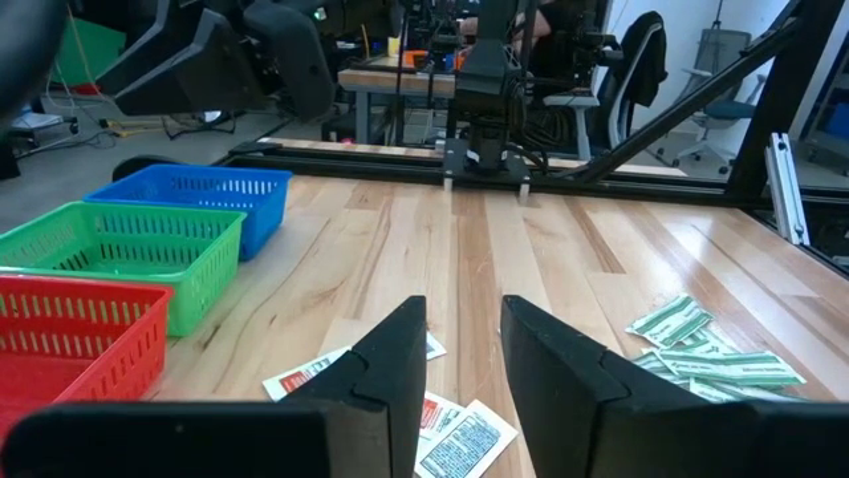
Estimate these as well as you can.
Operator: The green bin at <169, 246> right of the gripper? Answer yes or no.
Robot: No.
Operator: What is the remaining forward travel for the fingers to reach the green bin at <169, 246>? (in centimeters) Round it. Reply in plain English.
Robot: Roughly 25cm.
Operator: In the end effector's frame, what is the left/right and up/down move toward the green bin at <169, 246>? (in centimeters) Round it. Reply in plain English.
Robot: Move 24cm left and 7cm down.
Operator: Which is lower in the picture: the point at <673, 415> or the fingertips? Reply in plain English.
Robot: In the picture, the point at <673, 415> appears lower than the fingertips.
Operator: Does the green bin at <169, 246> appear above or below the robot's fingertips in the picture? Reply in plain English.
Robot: In the picture, the green bin at <169, 246> is above the robot's fingertips.
